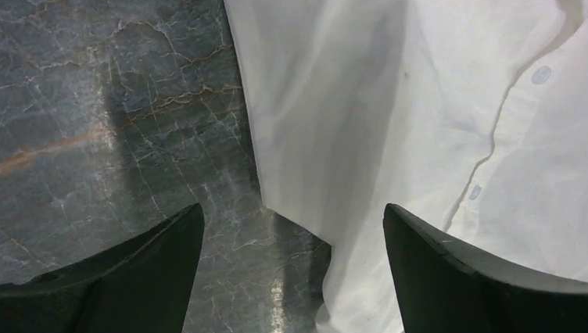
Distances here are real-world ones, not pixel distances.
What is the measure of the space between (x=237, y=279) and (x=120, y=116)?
0.113m

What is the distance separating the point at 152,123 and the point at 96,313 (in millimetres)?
111

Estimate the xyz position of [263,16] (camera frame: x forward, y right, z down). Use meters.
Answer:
(0.165, -0.015, -0.073)

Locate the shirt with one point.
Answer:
(430,99)

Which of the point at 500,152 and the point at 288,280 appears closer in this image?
the point at 288,280

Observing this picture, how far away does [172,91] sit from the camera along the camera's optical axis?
0.162 meters

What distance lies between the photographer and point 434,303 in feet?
0.306

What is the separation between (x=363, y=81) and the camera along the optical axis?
19.1cm

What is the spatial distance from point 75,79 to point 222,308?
0.148 metres

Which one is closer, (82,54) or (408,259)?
(408,259)

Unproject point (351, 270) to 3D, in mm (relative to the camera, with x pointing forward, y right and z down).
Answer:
(182, 31, 57)

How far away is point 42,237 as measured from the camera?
0.162m

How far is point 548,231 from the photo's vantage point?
11.71 inches

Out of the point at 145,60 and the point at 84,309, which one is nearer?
the point at 84,309

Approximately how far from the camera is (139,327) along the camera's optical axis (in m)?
0.087

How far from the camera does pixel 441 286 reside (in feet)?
0.291

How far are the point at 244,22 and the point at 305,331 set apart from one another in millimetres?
201

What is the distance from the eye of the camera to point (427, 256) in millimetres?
98
